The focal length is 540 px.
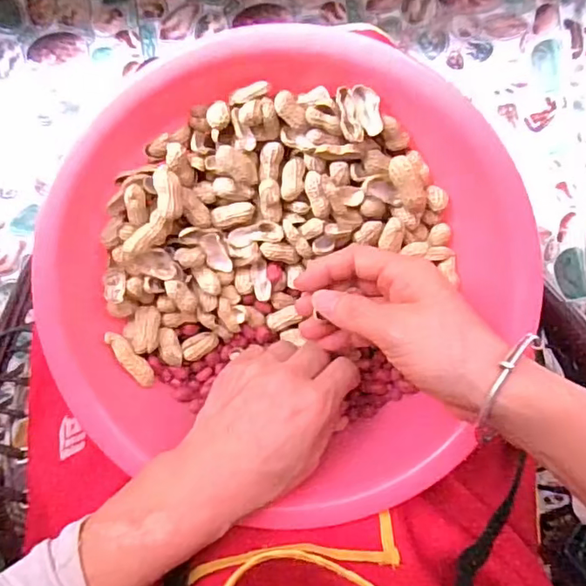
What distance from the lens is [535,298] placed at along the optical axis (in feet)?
0.940

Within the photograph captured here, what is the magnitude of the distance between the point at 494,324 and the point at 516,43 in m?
0.642

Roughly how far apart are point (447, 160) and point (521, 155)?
56.0 cm

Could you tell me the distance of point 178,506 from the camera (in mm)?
262

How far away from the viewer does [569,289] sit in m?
0.785

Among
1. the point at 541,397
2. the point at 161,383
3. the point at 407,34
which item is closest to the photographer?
the point at 541,397

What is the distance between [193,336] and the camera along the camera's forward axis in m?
0.353

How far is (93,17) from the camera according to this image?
2.576ft

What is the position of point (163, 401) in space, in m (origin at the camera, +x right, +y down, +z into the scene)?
(-0.081, 0.068, 0.337)

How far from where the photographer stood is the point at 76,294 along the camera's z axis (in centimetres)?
30.3

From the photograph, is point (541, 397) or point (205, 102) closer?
point (541, 397)

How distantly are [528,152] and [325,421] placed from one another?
0.653 m

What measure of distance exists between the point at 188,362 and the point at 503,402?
0.195 metres

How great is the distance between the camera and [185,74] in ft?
0.941

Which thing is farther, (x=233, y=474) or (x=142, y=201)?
(x=142, y=201)

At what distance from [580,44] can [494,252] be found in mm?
653

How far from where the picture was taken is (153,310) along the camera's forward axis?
335mm

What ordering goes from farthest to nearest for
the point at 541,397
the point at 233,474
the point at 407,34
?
the point at 407,34, the point at 233,474, the point at 541,397

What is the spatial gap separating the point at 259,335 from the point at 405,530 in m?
0.145

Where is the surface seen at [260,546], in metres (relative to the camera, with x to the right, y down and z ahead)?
(-0.018, 0.136, 0.288)

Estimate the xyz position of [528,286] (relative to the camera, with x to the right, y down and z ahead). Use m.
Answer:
(0.126, -0.003, 0.287)

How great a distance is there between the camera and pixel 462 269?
0.327 metres

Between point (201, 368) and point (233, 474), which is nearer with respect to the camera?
point (233, 474)
